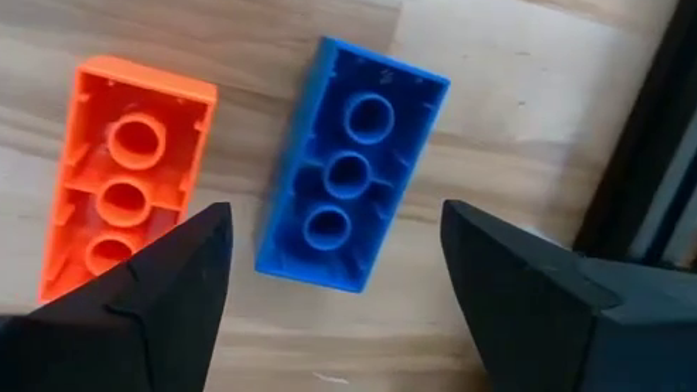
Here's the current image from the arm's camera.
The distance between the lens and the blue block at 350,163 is 126 mm.
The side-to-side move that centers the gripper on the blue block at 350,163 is 3 mm right.
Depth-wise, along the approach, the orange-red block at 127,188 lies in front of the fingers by 10 mm.
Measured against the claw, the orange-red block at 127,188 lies left.
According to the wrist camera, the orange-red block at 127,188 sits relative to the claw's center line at 3 mm up.
